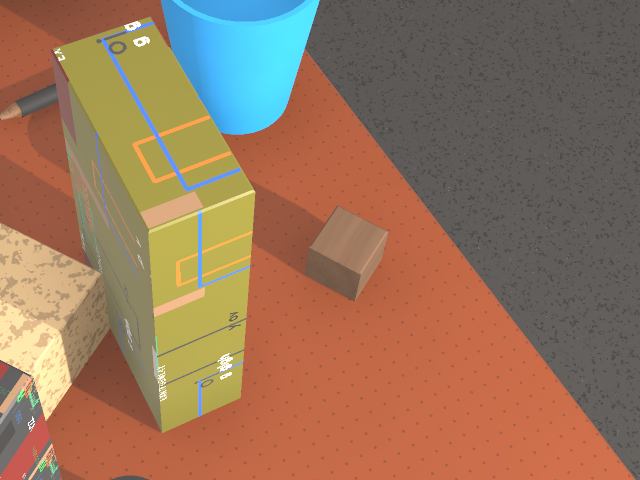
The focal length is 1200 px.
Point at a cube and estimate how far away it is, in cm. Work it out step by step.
Location: (345, 253)
Edge pixels: (327, 286), (363, 219)
Size in pixels = √((363 − 327)² + (286 − 219)²) = 76 px
Physical size ≈ 4.0 cm
Distance from the camera = focal length × physical size / size in pixels = 1200 × 4.0 / 76 = 63.2 cm
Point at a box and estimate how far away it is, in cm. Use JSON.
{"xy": [158, 217], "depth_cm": 42.0}
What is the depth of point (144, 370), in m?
0.547
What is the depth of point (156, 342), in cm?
49.0
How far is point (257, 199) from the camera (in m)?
0.647
